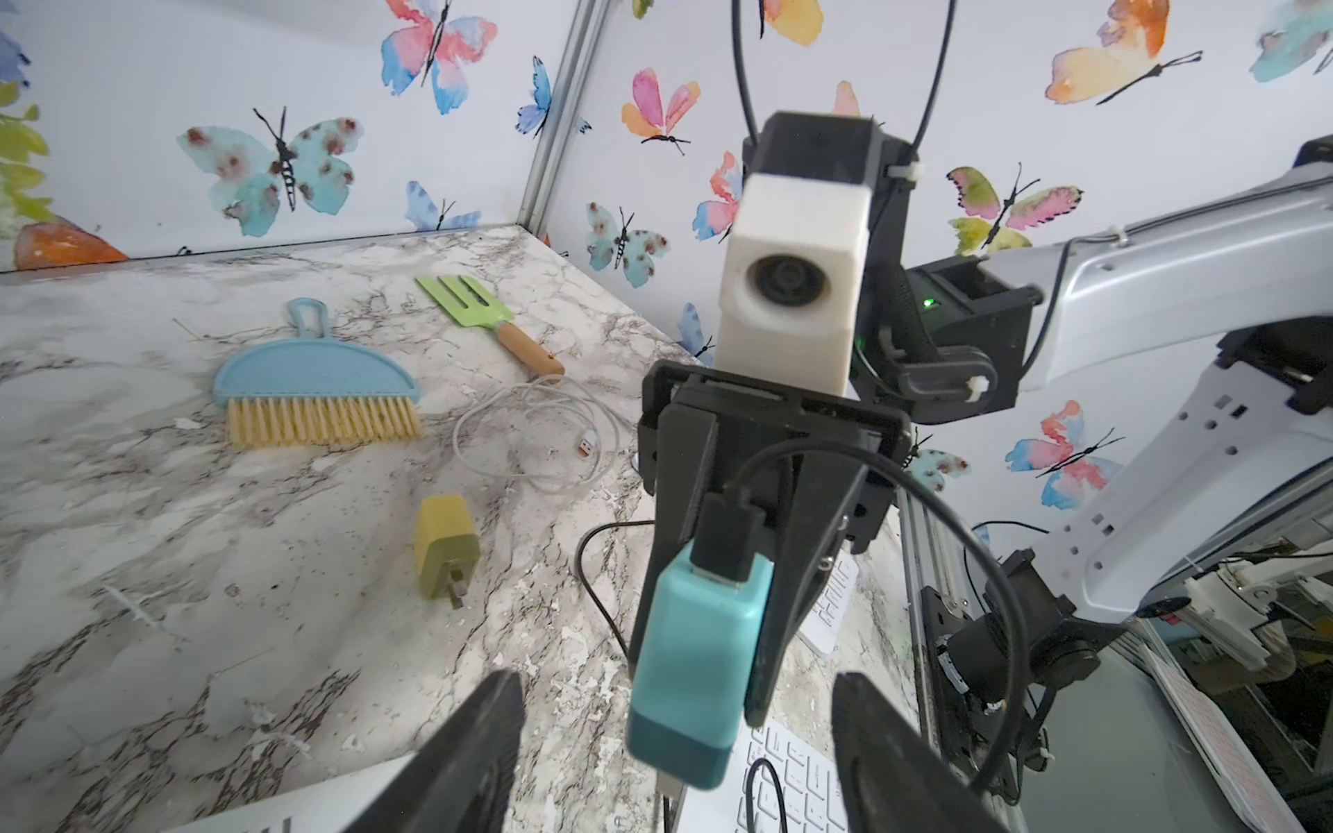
Which one's further back, the block at pixel <696, 665> or the yellow charger at pixel <444, 545>?
Answer: the yellow charger
Can you estimate how wide the yellow charger at pixel <444, 545> actually is? Give it in cm. Round it.
Answer: 4 centimetres
